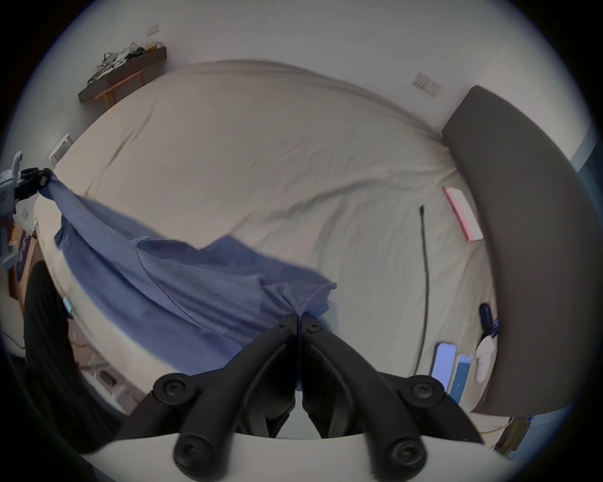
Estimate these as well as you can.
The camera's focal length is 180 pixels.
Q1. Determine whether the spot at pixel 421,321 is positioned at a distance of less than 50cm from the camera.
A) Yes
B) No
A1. A

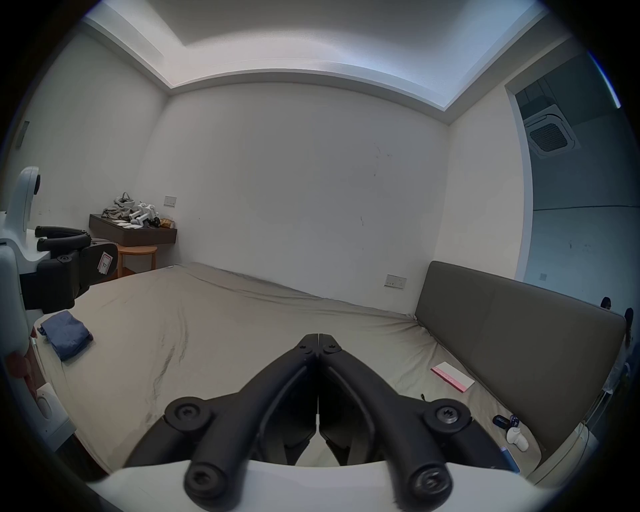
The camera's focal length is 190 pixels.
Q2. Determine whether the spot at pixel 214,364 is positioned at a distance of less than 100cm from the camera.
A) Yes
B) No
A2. A

